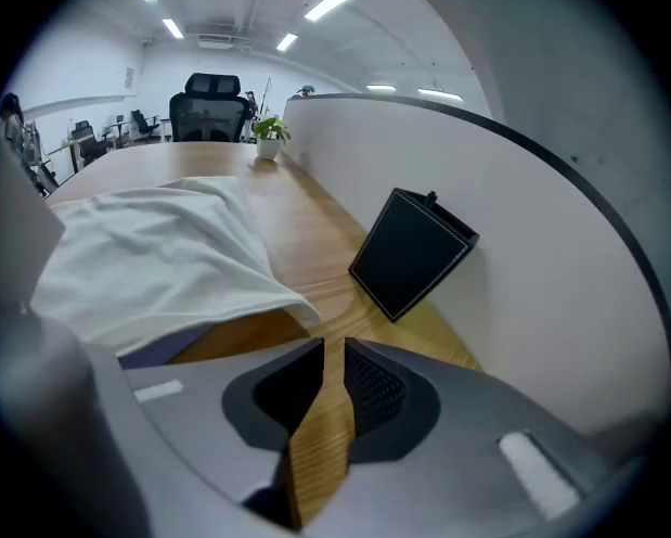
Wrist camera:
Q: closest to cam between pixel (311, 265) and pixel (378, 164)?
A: Pixel (311, 265).
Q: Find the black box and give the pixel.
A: (413, 253)
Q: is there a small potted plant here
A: Yes.
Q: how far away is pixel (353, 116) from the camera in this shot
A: 27.6 centimeters.
